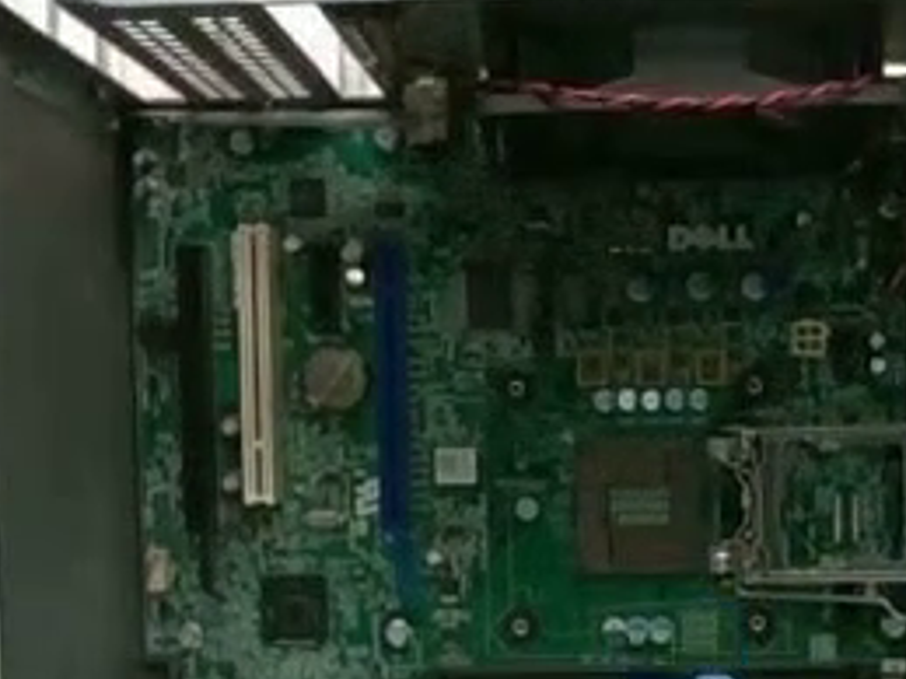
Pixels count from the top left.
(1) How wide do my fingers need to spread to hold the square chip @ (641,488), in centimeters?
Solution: 4.0 cm.
